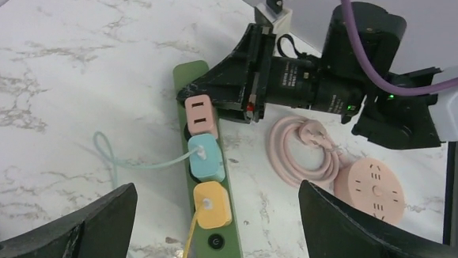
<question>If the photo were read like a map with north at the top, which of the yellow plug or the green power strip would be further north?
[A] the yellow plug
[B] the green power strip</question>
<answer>A</answer>
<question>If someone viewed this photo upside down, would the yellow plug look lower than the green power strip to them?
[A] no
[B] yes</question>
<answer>B</answer>
